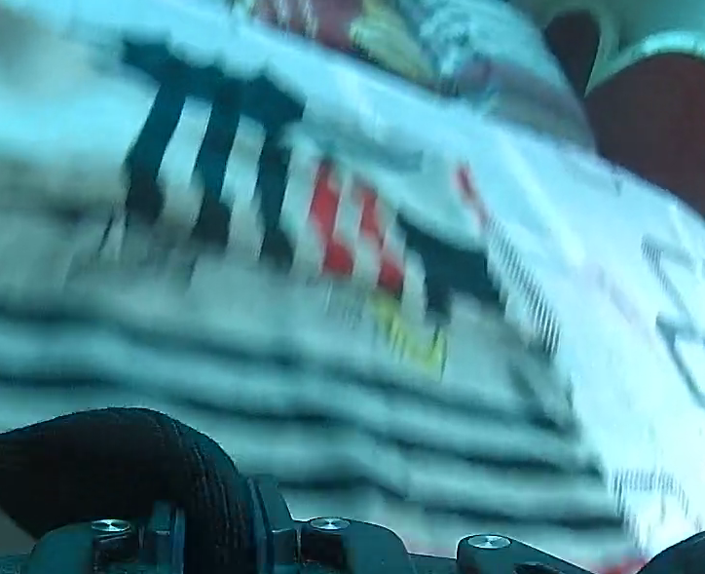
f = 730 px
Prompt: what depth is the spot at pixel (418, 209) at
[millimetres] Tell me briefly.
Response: About 519 mm.

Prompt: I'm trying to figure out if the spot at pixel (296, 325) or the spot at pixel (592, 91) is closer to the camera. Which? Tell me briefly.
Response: I'd say the spot at pixel (296, 325).

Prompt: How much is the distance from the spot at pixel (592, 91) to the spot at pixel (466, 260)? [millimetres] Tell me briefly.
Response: The distance is about 1889 mm.

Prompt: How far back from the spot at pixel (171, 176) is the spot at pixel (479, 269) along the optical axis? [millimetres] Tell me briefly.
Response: By about 148 mm.

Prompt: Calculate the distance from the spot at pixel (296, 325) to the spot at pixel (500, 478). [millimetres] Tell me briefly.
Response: Close to 131 mm.

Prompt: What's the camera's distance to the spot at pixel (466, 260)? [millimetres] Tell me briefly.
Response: Looks like 499 mm.

